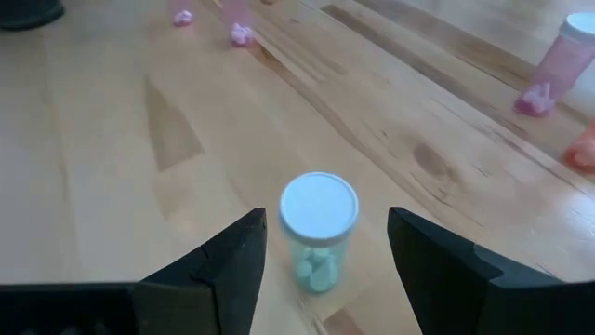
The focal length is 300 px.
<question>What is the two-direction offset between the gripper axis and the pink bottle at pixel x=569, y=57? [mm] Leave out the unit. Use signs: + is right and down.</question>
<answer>149, -54</answer>
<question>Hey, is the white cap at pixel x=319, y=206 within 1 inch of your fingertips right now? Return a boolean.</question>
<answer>true</answer>
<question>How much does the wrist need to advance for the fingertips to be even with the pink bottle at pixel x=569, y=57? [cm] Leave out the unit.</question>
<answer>9.6</answer>
